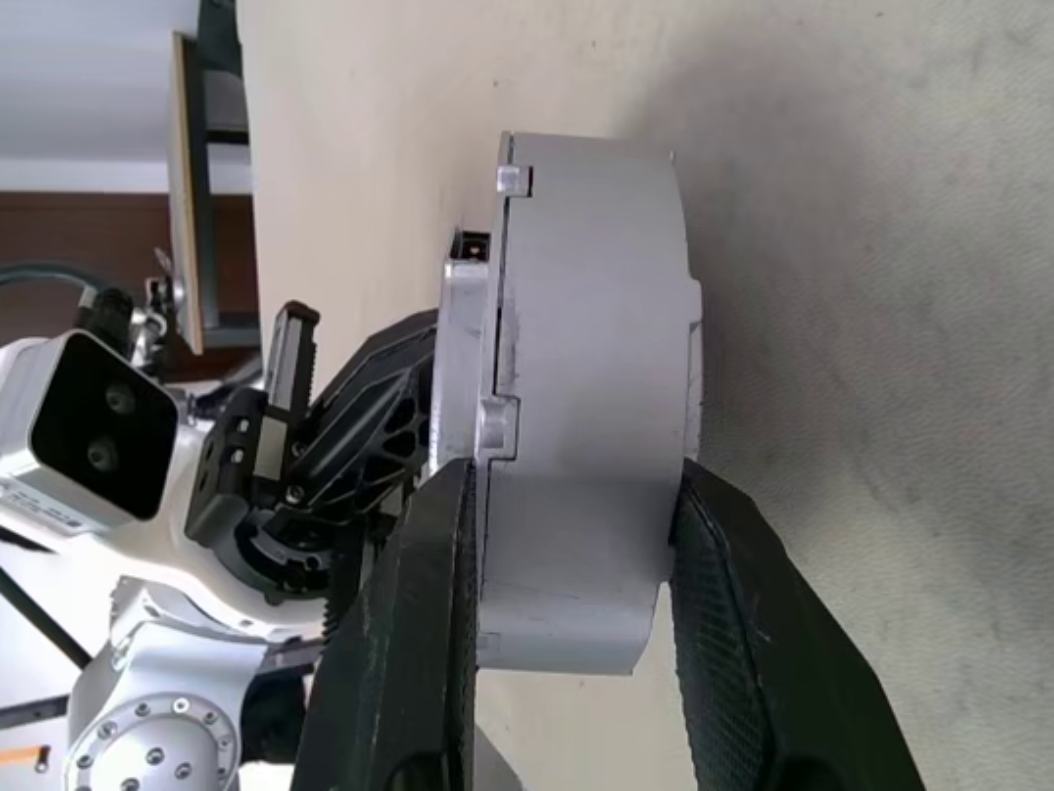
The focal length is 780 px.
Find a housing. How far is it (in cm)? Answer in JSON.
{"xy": [590, 390], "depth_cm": 9.0}
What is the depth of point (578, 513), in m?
0.091
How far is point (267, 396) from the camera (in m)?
0.206
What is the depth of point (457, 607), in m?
0.069
